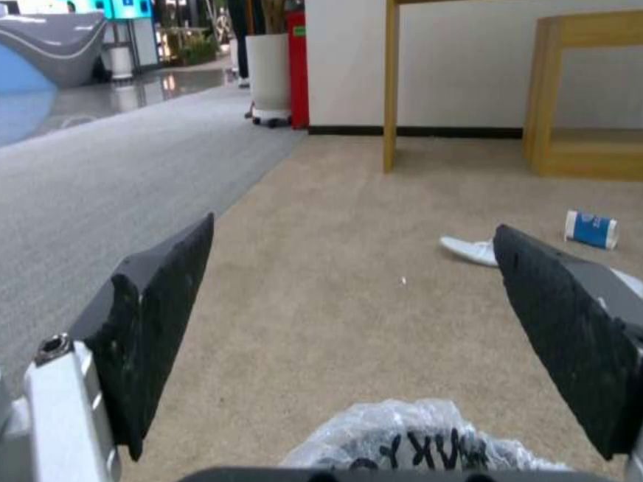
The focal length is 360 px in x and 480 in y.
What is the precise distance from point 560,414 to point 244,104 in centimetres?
330.1

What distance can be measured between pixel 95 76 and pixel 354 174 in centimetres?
613.6

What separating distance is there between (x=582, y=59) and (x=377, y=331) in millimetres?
1777

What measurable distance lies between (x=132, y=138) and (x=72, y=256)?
5.221ft

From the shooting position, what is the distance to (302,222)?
48.91 inches

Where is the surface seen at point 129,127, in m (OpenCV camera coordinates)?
(-1.512, -0.676, 2.830)

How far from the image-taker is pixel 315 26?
2.11 m

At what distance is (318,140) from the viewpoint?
2166 mm

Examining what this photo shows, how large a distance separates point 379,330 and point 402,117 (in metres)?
1.56

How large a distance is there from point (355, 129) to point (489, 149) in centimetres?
77.3

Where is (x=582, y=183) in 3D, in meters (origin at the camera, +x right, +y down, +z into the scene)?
(1.040, -0.172, 1.389)

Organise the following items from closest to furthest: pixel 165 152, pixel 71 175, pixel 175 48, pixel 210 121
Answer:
1. pixel 71 175
2. pixel 165 152
3. pixel 210 121
4. pixel 175 48

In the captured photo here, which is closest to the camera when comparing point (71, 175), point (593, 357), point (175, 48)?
point (593, 357)

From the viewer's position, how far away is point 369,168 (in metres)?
1.69

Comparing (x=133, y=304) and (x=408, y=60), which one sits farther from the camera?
(x=408, y=60)

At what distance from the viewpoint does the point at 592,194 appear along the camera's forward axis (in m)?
1.29

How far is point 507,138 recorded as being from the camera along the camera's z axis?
1989 millimetres

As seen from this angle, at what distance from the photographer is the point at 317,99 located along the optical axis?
7.267 ft

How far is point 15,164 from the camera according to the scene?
2.10 m

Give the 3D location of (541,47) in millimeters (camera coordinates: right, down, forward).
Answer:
(966, -636, 1533)

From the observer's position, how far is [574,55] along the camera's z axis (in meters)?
1.78

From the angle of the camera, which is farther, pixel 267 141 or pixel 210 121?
pixel 210 121

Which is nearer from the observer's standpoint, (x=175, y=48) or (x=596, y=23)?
(x=596, y=23)
